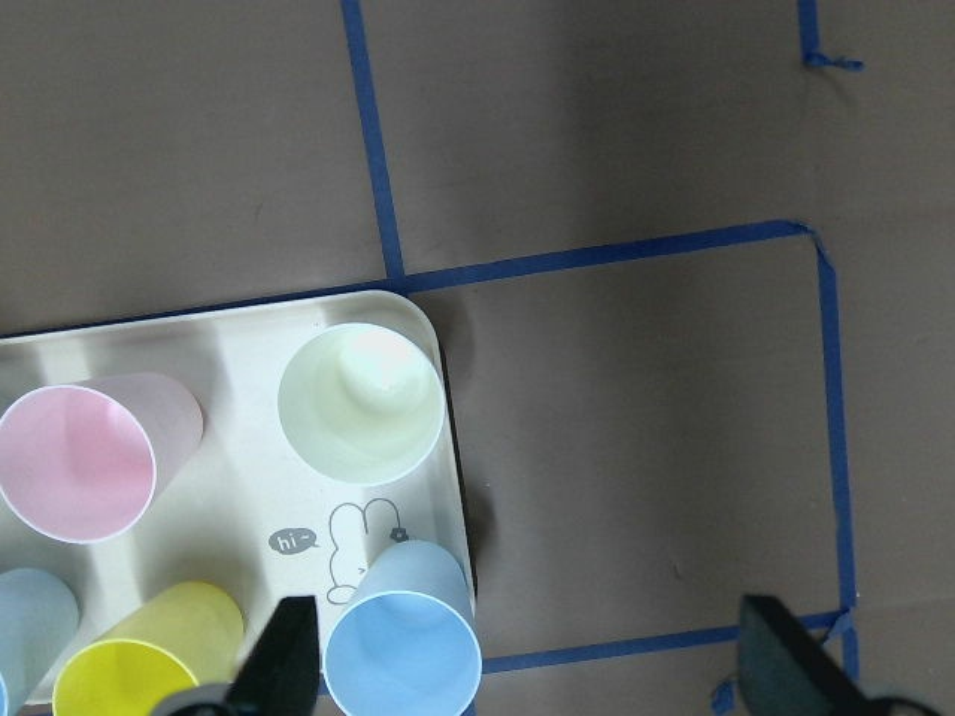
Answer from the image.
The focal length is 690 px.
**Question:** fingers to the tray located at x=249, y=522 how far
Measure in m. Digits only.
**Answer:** 0.295

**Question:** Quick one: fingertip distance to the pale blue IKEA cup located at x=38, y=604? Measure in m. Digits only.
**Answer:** 0.353

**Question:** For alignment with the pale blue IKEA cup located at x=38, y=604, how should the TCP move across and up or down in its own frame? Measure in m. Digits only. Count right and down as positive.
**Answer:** [-0.262, 0.104]

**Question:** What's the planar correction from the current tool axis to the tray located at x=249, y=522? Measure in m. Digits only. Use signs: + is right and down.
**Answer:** [-0.152, 0.067]

